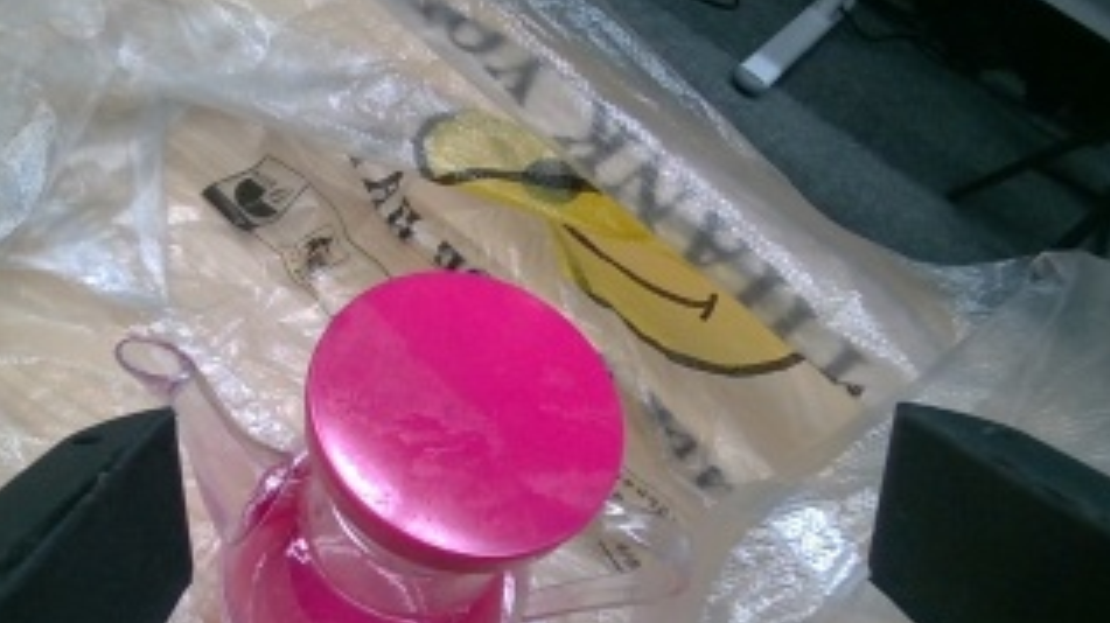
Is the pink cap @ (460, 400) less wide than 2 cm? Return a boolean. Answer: false
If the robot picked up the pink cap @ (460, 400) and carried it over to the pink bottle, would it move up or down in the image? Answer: down
